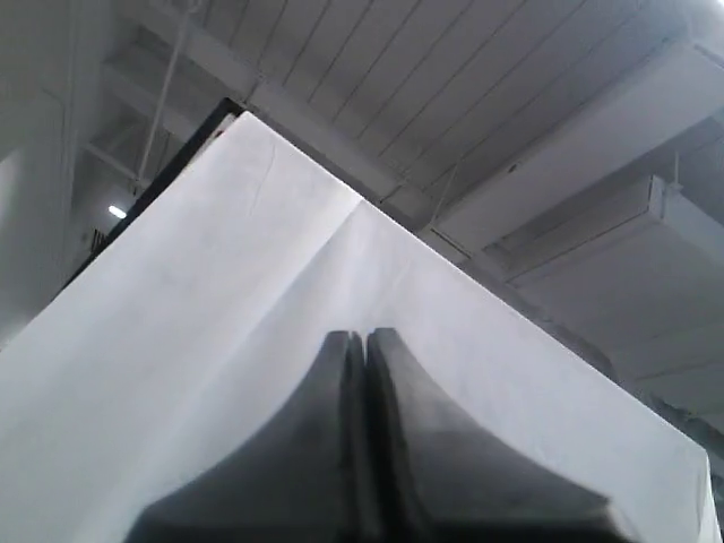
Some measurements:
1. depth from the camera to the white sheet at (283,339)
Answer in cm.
70.3 centimetres
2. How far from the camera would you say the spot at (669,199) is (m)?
3.110 metres
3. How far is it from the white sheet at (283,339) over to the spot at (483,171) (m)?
3.285 metres
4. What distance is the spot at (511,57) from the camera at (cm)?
300.6 centimetres
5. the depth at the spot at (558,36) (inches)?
110.6 inches
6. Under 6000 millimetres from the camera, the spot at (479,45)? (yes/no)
Yes
